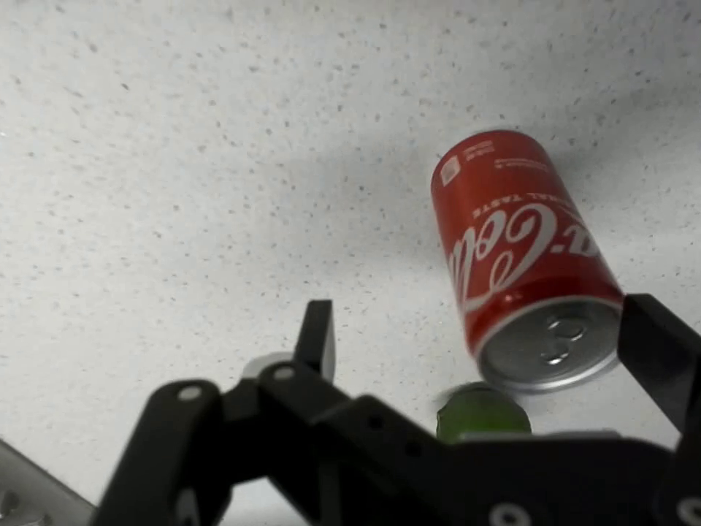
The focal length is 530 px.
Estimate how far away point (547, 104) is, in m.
0.23
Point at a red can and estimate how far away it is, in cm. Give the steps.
Location: (518, 226)
Opposite edges: (451, 277), (595, 242)
Span in pixels = sqrt((595 - 451)^2 + (277 - 242)^2) = 148 px
Real span: about 5.1 cm
Distance from the camera = focal length * real span / span in pixels = 530 * 5.1 / 148 = 18.3 cm
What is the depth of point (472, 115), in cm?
23.4
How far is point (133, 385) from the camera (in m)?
0.35
